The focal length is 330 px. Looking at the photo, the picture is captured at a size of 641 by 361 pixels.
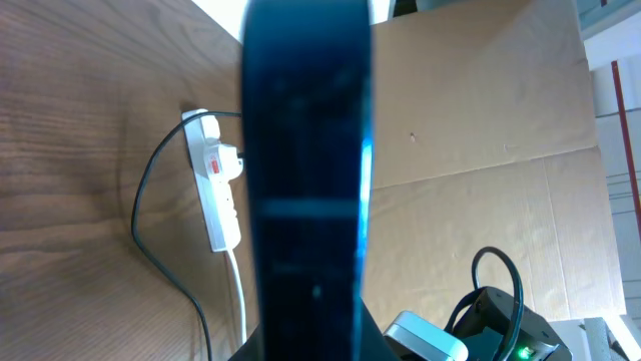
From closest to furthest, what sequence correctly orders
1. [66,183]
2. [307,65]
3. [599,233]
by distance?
[307,65], [66,183], [599,233]

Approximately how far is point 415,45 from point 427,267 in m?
0.576

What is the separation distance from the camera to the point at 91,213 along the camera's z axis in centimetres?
28.3

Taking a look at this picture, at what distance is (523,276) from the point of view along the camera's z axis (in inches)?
32.41

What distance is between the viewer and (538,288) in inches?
32.24

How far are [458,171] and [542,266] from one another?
0.316m

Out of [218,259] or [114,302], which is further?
[218,259]

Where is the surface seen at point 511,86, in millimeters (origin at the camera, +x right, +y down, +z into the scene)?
(460, -229, 788)

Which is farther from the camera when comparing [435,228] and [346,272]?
[435,228]

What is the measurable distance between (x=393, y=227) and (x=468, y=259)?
209 millimetres

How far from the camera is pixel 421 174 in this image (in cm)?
85.0

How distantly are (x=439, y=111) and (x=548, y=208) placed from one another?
35.9 cm

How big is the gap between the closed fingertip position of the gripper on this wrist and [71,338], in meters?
0.258

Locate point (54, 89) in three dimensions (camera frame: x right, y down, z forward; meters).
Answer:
(-0.225, -0.076, 0.270)

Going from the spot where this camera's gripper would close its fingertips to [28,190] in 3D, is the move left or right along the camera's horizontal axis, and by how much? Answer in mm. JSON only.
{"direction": "left", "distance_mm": 213}

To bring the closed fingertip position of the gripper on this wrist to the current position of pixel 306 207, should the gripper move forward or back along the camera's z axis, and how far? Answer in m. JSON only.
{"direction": "back", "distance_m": 0.047}

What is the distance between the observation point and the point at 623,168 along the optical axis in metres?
2.829

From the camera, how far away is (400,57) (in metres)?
0.830

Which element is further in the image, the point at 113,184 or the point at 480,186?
the point at 480,186

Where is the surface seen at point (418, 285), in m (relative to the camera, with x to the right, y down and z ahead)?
(0.256, 0.281, 0.874)

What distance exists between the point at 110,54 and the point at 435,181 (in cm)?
73.3

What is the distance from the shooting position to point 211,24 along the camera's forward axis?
0.627 m

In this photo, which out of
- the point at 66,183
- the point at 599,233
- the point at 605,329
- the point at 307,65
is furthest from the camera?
the point at 605,329

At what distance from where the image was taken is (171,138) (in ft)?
1.400

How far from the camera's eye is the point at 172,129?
1.395 feet

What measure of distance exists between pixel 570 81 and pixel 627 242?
122.44 inches

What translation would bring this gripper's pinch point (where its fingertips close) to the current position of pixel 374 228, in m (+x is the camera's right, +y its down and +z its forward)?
(0.140, 0.095, 0.792)
